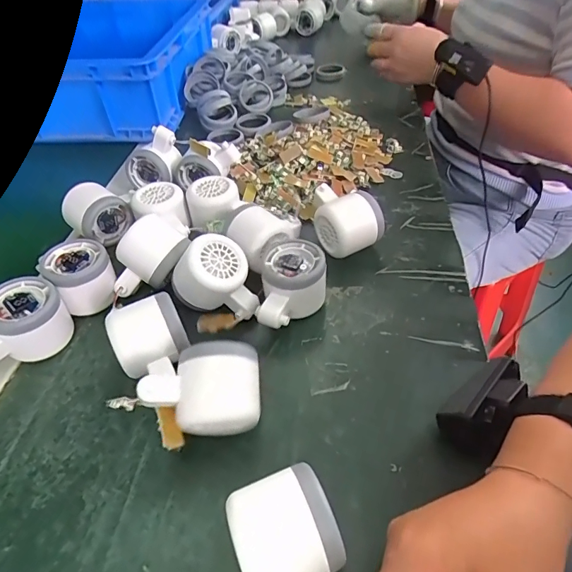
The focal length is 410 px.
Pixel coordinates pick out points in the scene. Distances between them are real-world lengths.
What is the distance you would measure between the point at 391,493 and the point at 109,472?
0.201 m

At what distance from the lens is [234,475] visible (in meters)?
0.293

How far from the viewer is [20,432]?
0.322 meters

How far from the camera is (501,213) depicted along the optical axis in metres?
0.715

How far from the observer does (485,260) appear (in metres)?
0.718

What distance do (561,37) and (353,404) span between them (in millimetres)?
570

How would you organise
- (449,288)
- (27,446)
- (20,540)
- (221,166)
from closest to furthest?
(20,540)
(27,446)
(449,288)
(221,166)

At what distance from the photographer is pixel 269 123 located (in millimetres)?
662

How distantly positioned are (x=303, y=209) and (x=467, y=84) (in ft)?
0.981

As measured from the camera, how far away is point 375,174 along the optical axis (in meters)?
0.549

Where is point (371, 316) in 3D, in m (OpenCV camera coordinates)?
(0.080, 0.028, 0.386)

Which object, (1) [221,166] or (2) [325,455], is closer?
(2) [325,455]

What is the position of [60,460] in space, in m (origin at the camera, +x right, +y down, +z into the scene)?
(-0.168, 0.129, 0.306)

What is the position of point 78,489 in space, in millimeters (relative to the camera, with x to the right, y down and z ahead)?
(-146, 143, 290)

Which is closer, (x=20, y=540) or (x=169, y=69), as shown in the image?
(x=20, y=540)

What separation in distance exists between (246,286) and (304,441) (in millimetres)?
150

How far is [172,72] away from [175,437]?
0.580 m

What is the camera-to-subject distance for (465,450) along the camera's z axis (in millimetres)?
290

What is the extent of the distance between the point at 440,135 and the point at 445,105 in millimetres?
52

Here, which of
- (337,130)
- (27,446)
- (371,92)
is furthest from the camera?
(371,92)

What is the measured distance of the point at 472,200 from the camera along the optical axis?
2.396 ft

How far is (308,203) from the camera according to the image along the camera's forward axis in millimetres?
495

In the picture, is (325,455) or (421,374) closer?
(325,455)
